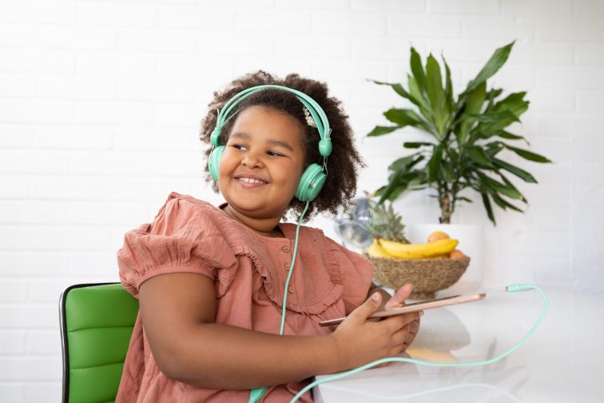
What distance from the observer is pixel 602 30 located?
2605 mm

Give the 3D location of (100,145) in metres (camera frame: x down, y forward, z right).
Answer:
(-0.25, 2.44, -0.91)

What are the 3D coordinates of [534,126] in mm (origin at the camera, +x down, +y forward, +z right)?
(-357, 2574, 1114)

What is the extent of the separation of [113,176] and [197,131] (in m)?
0.43

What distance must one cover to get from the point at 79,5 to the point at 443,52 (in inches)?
66.5

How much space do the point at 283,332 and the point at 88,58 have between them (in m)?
2.00

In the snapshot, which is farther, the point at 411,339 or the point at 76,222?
the point at 76,222

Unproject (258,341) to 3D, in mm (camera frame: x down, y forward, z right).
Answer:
(203, 783, -63)

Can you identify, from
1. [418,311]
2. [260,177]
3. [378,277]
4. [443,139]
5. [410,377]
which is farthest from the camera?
[443,139]

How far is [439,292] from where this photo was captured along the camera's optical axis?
86.8 inches

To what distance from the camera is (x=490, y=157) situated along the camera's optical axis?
7.50 feet

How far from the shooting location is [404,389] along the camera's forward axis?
0.71 m

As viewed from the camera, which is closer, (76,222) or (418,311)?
(418,311)

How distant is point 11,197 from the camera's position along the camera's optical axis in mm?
2398

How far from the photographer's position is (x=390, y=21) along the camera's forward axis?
8.32 feet

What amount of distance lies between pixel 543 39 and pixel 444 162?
0.88m

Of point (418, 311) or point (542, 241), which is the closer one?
point (418, 311)

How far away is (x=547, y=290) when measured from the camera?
7.52 ft

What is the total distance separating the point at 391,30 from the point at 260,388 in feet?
6.86

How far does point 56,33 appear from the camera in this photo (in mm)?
2434

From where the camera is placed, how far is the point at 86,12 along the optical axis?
8.01 feet

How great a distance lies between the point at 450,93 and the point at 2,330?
2.20 metres

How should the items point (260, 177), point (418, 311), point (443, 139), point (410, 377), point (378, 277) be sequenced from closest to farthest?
point (410, 377)
point (418, 311)
point (260, 177)
point (378, 277)
point (443, 139)
